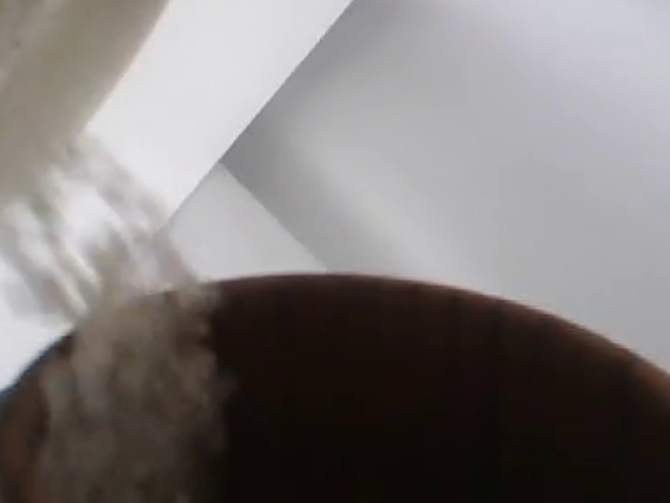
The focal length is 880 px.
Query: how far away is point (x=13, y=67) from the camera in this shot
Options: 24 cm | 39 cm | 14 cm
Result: 14 cm
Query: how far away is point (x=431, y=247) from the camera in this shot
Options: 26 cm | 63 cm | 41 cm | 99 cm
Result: 41 cm
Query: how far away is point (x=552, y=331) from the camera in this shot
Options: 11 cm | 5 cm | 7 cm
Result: 11 cm
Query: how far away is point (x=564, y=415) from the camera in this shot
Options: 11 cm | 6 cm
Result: 11 cm
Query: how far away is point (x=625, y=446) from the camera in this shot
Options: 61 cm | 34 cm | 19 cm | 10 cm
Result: 10 cm
